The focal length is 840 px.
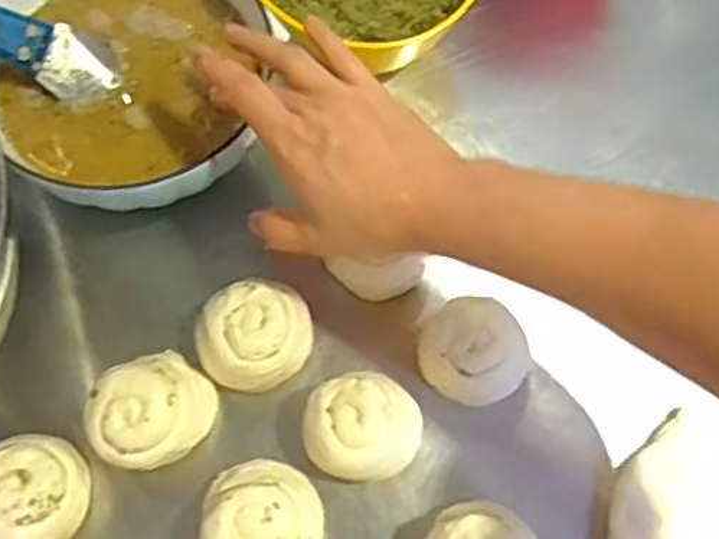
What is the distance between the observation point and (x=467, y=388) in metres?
0.478

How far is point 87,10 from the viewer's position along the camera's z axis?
0.540 meters

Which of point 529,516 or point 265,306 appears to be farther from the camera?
point 529,516

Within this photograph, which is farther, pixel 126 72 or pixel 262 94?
pixel 126 72

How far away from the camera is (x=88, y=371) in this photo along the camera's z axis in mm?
643

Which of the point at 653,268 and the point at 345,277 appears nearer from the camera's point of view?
the point at 653,268

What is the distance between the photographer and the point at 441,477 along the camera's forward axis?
50.3cm

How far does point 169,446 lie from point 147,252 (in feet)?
0.502

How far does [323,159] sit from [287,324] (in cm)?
11.6

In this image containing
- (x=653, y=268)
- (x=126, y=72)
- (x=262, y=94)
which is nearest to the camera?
(x=653, y=268)

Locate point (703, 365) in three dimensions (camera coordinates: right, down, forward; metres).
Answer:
(0.138, 0.038, 0.332)

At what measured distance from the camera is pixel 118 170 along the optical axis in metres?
0.501

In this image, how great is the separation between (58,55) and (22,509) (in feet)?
0.858

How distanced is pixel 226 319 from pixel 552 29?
1.100 feet

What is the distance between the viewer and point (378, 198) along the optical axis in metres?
0.399

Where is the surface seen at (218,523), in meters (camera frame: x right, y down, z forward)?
(-0.073, 0.131, 0.439)

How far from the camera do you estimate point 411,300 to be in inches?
21.72

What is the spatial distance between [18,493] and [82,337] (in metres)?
0.206

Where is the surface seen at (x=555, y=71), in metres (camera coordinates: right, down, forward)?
(0.143, -0.145, 0.612)

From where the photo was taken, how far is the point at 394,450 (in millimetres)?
465

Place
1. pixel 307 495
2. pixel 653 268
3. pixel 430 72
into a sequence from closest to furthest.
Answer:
1. pixel 653 268
2. pixel 307 495
3. pixel 430 72

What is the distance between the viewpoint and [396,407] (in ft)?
1.549

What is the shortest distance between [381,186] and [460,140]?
0.198 meters
